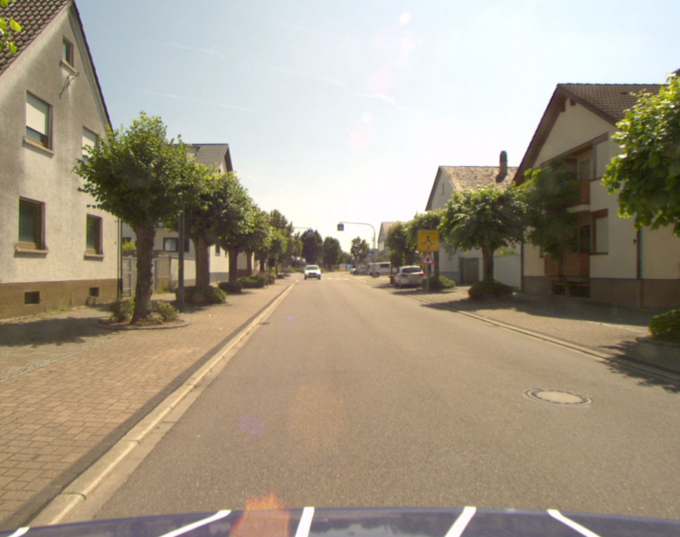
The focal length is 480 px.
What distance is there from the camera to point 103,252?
16.3 m

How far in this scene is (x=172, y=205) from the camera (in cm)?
1123

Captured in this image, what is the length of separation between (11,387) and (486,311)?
52.6 feet

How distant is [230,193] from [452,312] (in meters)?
9.51

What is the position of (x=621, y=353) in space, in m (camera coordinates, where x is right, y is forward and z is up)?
(5.50, 9.76, -1.68)

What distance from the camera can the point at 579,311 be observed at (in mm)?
17742

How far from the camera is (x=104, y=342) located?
376 inches

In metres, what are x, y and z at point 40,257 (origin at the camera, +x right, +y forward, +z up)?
(-8.15, 12.38, 0.30)

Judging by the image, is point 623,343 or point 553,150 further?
point 553,150

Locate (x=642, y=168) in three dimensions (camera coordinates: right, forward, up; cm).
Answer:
(559, 928, 187)

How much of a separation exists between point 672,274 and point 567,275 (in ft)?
14.4

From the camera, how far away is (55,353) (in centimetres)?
822

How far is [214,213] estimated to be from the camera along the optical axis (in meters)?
16.5

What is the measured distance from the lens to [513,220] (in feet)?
63.8

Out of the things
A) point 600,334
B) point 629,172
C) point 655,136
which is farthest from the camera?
point 600,334

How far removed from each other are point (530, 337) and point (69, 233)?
13380 mm

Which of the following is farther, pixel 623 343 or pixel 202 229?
pixel 202 229

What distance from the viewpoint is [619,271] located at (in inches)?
678

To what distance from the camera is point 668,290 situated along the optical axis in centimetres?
1584

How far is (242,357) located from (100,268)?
32.3 ft

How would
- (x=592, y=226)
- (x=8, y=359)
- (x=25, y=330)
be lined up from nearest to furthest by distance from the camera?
(x=8, y=359) < (x=25, y=330) < (x=592, y=226)

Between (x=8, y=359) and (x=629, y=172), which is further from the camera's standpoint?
(x=629, y=172)

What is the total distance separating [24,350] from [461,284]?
31.1m
